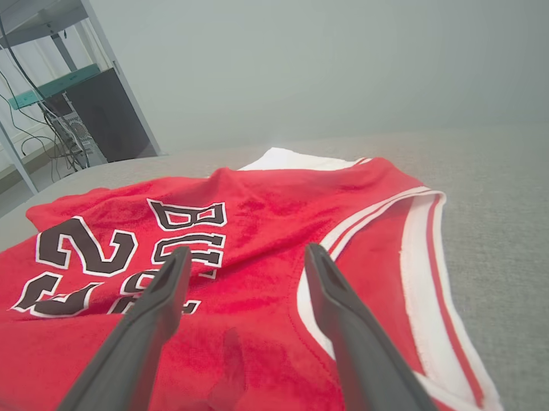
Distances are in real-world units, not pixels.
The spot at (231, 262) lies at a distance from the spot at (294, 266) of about 4.2 centimetres.
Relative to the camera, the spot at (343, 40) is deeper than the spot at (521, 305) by 39.3 centimetres.
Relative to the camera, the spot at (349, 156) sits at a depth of 29.6 centimetres.
